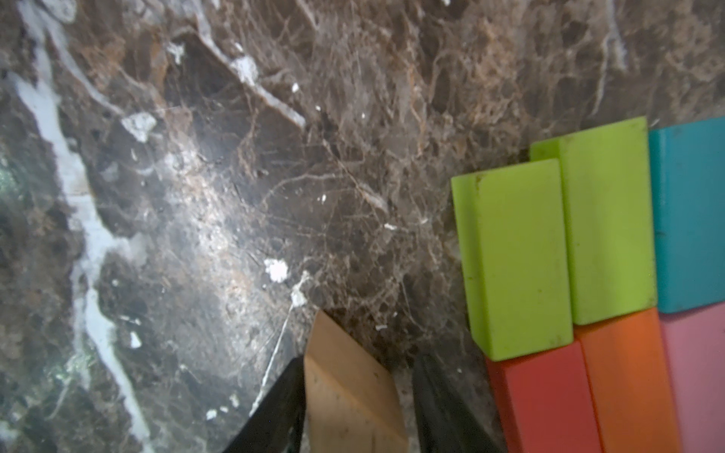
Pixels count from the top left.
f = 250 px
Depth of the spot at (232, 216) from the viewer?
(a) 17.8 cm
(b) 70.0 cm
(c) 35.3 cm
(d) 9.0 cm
(d) 9.0 cm
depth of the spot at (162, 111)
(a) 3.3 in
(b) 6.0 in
(a) 3.3 in
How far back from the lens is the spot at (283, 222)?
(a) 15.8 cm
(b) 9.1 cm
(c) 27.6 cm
(b) 9.1 cm
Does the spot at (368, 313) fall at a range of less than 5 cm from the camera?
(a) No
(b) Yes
(a) No
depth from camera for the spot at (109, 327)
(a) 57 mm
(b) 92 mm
(b) 92 mm
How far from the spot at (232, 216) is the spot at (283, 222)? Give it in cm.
1.8 cm.
